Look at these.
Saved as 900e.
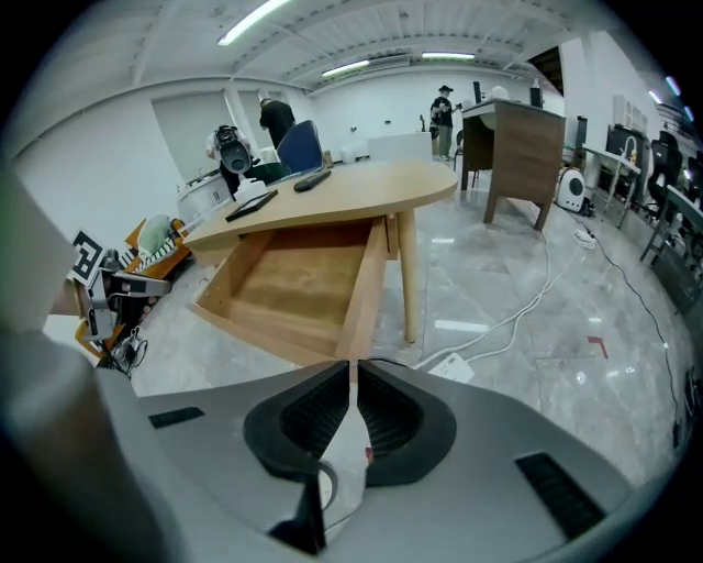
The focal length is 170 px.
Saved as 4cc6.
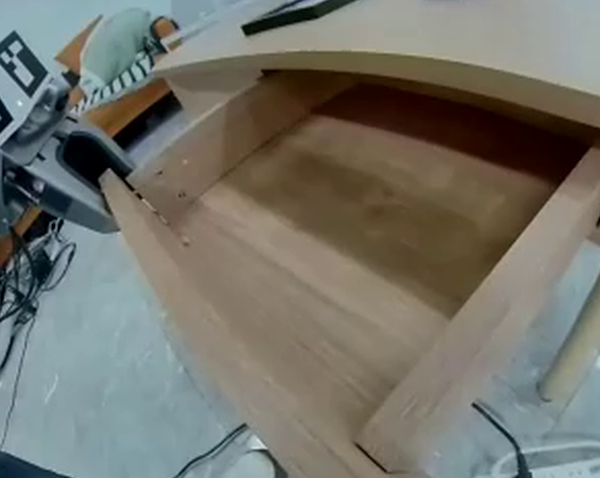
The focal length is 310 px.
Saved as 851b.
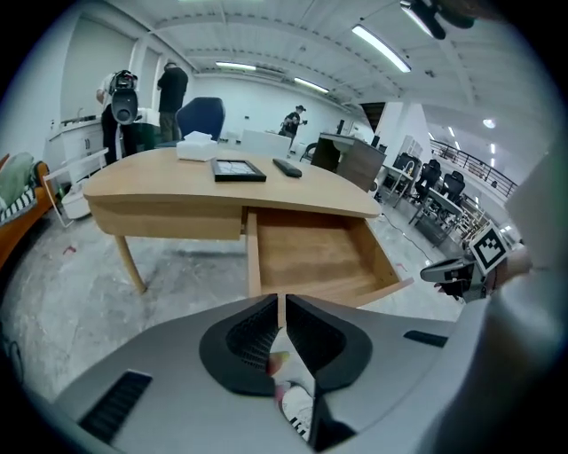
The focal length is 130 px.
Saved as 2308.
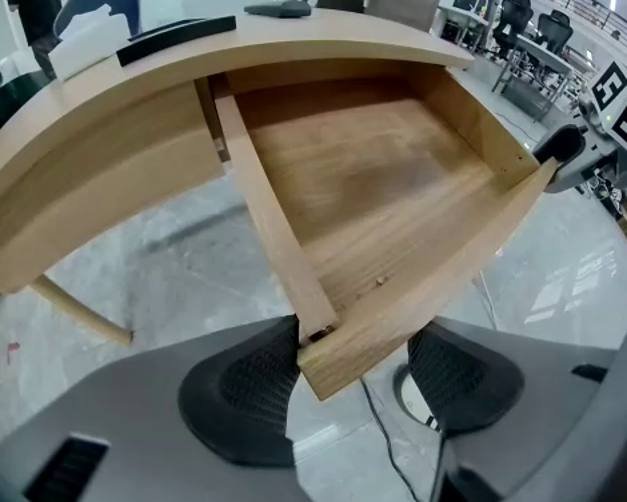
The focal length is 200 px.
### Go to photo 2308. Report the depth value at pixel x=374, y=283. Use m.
0.158 m.

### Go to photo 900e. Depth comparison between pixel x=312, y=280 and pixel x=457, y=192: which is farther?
Pixel x=457, y=192.

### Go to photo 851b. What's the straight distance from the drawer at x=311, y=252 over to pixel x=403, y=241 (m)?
1.724 m.

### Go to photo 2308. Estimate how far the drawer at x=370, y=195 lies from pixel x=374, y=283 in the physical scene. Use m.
0.087 m.

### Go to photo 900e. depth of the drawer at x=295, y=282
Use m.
0.313 m.

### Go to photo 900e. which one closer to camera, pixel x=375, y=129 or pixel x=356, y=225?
Pixel x=356, y=225.

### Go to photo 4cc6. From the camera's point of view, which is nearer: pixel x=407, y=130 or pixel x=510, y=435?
Pixel x=407, y=130.

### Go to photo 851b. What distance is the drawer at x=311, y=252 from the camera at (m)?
0.316 m.

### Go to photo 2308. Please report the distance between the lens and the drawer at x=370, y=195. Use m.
0.187 m.

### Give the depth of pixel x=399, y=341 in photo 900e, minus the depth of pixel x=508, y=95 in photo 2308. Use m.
-0.712 m.

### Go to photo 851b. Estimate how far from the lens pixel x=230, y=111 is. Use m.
3.531 m.

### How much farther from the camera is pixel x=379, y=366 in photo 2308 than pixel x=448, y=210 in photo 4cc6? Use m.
0.248 m.

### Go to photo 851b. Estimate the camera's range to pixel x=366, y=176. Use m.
1.234 m.

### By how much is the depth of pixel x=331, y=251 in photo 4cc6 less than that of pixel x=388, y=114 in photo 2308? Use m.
0.047 m.

